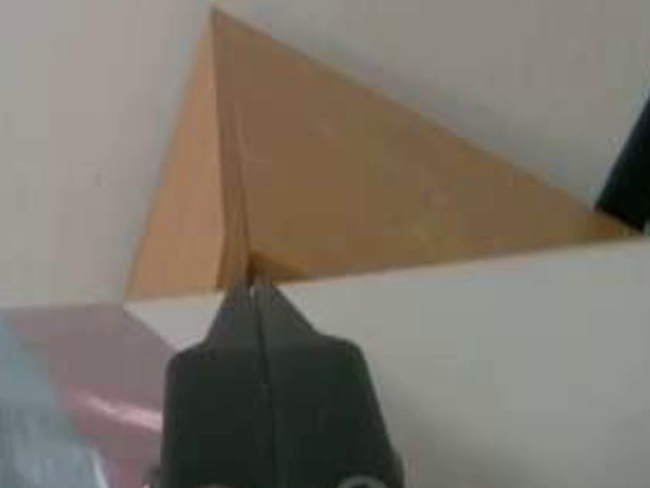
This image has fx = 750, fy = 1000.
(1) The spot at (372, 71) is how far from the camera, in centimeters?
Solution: Maybe 66.6 cm.
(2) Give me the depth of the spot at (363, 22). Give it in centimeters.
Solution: Estimated at 65.2 cm.
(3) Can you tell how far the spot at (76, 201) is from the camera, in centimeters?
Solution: Approximately 65.8 cm.
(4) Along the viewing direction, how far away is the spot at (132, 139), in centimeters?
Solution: 64.9 cm from the camera.
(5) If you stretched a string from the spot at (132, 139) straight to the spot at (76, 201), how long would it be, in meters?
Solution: I get 0.068 m.
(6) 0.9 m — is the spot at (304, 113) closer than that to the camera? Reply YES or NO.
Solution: YES.
